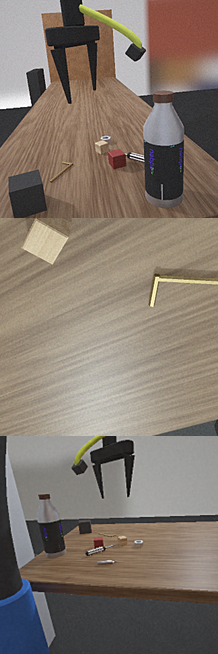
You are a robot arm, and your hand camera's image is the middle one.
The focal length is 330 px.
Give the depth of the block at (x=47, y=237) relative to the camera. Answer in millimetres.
218 millimetres, roughly.
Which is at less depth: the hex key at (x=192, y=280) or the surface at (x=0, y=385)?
Looks like the hex key at (x=192, y=280).
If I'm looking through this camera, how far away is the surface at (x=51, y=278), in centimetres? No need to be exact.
Estimated at 27 centimetres.
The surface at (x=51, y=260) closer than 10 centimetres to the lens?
No
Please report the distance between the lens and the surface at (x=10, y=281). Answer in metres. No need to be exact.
The camera is 0.27 metres from the surface at (x=10, y=281).
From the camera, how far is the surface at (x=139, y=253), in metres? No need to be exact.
Somewhere near 0.25 metres.
